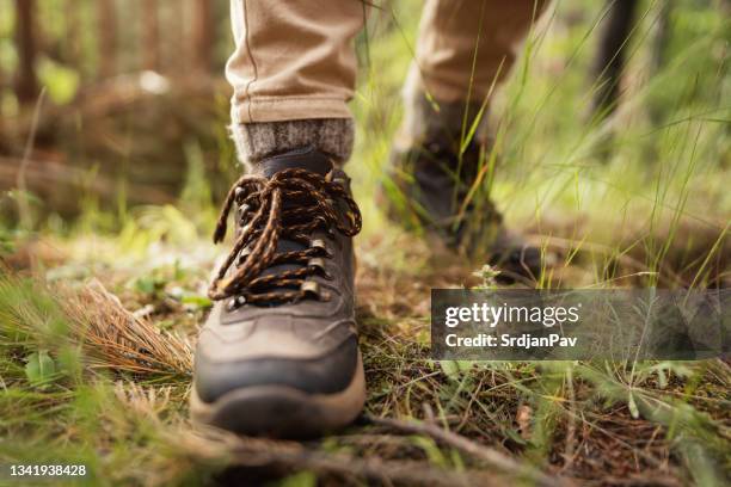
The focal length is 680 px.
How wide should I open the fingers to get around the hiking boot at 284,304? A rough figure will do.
roughly 10 centimetres
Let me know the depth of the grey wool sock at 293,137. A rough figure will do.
roughly 54 centimetres
